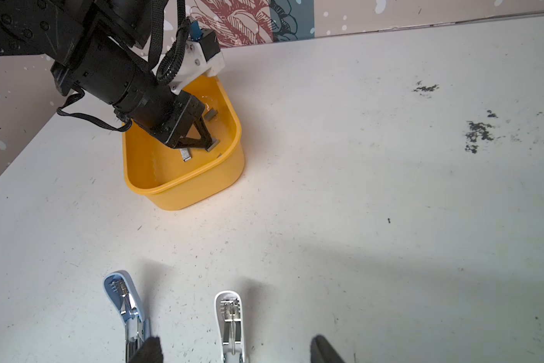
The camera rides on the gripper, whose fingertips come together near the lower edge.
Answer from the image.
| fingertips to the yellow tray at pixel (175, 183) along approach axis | 220 mm |
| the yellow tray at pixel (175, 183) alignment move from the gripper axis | left by 66 mm, down by 34 mm |
